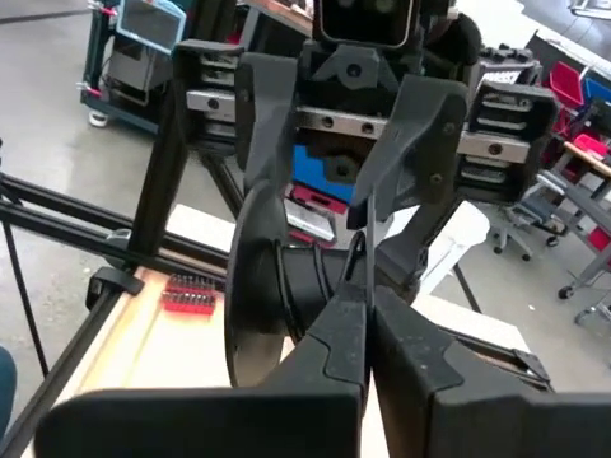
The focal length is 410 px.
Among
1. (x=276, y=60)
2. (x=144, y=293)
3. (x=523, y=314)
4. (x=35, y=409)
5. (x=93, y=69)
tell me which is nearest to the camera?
(x=276, y=60)

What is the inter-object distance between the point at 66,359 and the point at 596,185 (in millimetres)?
4355

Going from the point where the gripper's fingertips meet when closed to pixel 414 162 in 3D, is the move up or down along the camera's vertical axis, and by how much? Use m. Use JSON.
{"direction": "up", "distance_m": 0.049}

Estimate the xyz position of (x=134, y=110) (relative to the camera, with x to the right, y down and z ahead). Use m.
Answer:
(-0.954, -0.666, 2.351)

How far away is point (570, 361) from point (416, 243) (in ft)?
8.165

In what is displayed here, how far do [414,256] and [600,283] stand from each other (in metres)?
3.501

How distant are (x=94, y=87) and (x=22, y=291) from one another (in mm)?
1930

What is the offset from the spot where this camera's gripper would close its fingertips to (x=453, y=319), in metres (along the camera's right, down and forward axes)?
(0.281, 0.163, 0.700)

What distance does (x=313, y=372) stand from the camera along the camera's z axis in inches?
2.42

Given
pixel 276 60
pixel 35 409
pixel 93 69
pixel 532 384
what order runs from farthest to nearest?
pixel 93 69, pixel 532 384, pixel 35 409, pixel 276 60

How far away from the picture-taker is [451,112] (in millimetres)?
168

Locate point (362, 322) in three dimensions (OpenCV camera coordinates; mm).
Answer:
(11, 18, 80)

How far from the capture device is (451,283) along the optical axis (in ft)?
8.694

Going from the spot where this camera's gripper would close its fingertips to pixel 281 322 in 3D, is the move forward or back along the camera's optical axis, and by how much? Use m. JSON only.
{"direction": "forward", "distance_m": 0.026}

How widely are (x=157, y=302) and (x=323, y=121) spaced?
1.426 feet

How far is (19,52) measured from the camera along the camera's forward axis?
104.02 inches

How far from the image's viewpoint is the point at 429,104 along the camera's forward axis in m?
0.165

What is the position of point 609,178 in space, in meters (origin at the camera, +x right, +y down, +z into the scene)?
(2.539, -0.421, 3.281)

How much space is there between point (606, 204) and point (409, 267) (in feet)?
11.743

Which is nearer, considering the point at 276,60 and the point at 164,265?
the point at 276,60

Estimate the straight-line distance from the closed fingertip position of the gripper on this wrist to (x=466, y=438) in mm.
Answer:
61

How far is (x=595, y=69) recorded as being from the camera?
417.6 centimetres

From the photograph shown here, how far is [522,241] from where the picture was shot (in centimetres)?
367.4

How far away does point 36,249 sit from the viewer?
149.1cm

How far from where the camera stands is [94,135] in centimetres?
222.0

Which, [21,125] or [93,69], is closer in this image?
[21,125]
